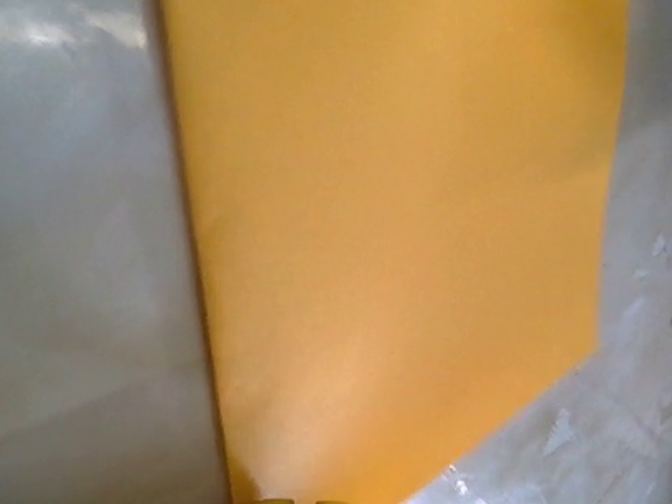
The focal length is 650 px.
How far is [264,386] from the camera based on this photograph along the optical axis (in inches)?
3.29

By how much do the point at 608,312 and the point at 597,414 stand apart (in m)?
0.035

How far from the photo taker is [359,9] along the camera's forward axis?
0.078 metres

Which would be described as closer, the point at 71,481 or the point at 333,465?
the point at 71,481

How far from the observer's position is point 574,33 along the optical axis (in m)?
0.115

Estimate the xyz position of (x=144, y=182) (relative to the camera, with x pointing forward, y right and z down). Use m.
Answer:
(0.064, -0.019, -0.007)

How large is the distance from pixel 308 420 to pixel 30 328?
4.5 centimetres

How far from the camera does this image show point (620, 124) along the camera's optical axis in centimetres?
13.8

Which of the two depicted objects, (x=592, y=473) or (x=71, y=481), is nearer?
(x=71, y=481)

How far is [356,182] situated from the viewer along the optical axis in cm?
8.5

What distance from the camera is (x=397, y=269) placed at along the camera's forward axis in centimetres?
9.7

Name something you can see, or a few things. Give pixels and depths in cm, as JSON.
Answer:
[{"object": "paper", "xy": [396, 191], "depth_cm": 9.2}]

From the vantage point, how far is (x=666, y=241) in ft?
0.589

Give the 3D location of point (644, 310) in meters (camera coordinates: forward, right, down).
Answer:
(0.184, 0.086, 0.017)

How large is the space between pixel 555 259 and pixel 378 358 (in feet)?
0.176

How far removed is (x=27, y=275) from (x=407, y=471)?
3.18 inches

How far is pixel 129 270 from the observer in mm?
65
